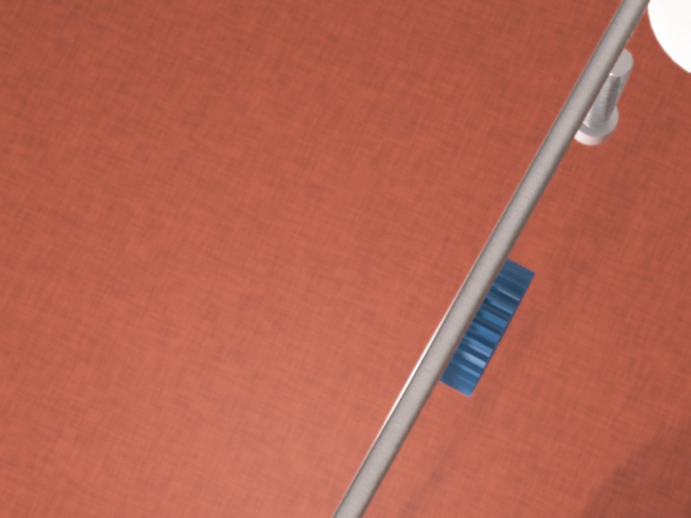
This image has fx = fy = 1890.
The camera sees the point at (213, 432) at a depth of 104.1 centimeters.
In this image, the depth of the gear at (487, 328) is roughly 63.5 centimeters.
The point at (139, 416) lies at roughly 104.3 centimeters from the camera.
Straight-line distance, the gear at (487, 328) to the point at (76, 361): 46.1 centimeters.
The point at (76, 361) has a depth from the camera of 105.0 centimeters.
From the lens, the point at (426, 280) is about 106.5 centimeters away.
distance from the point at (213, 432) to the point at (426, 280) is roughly 14.7 centimeters
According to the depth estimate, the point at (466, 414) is 104.5 centimeters from the camera.
